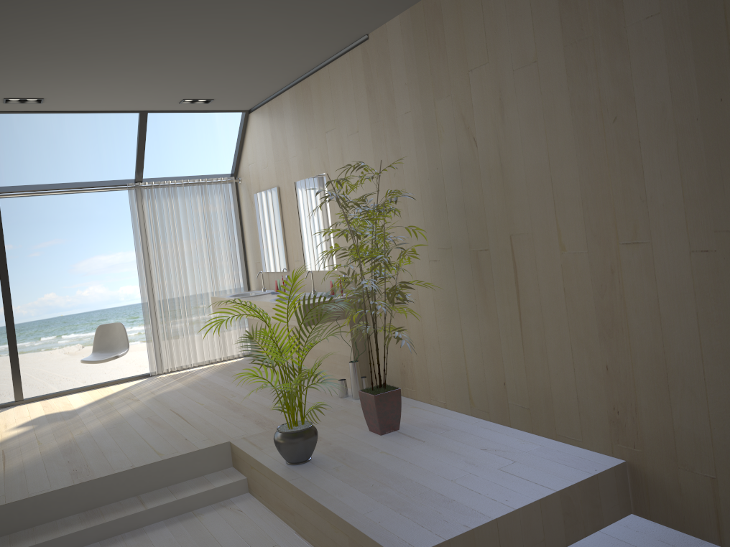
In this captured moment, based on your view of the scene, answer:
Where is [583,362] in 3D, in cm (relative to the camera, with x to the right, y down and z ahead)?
(115, 47, 337)

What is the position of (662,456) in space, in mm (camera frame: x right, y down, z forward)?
(1398, 859, 3045)

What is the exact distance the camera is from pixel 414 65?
167 inches

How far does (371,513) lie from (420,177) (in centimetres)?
226

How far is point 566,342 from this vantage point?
11.3 ft

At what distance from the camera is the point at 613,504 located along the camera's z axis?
317cm

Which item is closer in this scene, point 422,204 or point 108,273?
point 422,204

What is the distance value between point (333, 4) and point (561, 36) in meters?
1.54

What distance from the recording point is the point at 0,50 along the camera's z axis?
4.09 metres

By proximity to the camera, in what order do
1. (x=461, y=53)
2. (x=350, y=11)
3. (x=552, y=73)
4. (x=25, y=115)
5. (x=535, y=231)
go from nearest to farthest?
(x=552, y=73), (x=535, y=231), (x=461, y=53), (x=350, y=11), (x=25, y=115)

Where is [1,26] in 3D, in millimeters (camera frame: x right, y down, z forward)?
(-2165, -1467, 3700)

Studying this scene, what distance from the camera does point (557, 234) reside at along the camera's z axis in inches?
133

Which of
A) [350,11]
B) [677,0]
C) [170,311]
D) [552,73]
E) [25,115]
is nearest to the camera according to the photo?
[677,0]

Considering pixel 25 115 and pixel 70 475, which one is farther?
pixel 25 115

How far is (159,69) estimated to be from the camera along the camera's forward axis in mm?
4949

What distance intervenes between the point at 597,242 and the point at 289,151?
3.63 metres

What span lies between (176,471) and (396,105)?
9.41ft

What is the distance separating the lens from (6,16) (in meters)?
3.55

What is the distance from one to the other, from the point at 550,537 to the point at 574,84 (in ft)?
7.09

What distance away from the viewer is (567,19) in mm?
3122

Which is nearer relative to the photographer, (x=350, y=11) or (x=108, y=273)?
(x=350, y=11)

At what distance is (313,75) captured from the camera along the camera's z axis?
548 centimetres

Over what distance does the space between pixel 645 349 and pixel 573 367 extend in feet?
1.56
